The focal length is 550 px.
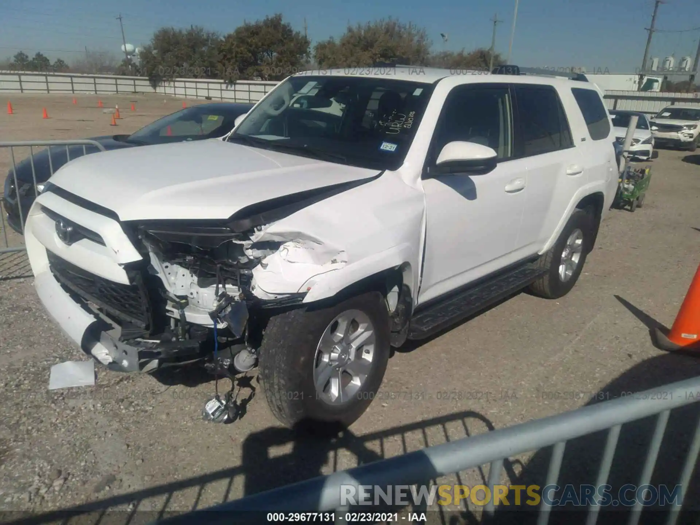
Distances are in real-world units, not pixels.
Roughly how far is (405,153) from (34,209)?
244 cm

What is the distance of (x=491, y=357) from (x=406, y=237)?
1716mm

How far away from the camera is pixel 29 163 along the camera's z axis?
22.1ft

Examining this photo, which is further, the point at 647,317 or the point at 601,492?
the point at 647,317

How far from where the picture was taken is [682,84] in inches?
2313

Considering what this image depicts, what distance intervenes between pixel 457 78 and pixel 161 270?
258 centimetres

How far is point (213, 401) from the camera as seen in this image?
329 cm

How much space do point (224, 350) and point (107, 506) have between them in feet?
3.14

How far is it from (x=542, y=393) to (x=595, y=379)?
1.82 ft

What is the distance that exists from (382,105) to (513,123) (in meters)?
1.26

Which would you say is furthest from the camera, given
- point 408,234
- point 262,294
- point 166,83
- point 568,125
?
point 166,83

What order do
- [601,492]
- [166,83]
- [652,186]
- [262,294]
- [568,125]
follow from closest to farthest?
1. [601,492]
2. [262,294]
3. [568,125]
4. [652,186]
5. [166,83]

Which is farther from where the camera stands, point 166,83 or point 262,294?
point 166,83

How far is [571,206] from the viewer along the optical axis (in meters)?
5.33

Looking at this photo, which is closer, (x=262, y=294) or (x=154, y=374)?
(x=262, y=294)

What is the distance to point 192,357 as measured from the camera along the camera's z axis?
299cm

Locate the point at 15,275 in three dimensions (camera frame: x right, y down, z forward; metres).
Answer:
(-3.41, 0.14, 5.66)

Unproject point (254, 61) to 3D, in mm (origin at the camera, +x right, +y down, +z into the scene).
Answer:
(-8011, -16894, 46562)

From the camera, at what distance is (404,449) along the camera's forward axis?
11.1 ft

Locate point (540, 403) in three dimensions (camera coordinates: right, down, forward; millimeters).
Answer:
(1353, 1003, 3943)

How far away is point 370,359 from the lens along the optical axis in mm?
3549

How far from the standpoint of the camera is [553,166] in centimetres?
493

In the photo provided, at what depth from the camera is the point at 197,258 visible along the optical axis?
3010mm
